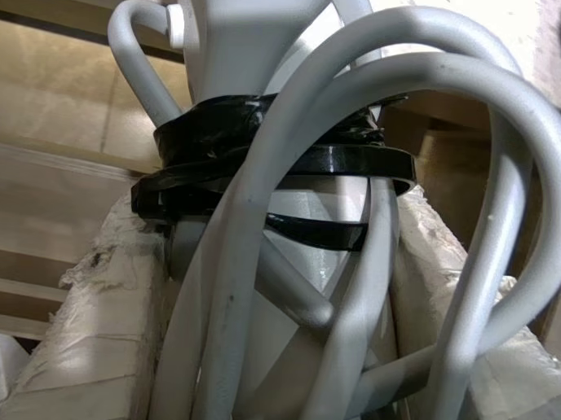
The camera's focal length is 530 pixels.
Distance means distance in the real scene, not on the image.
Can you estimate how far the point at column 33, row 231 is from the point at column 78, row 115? 18.4 cm.
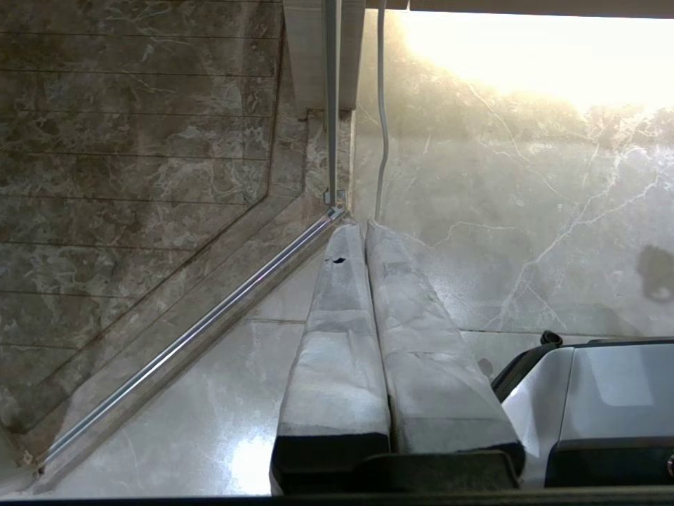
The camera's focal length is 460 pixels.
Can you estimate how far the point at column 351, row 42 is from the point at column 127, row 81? 40.8 cm.
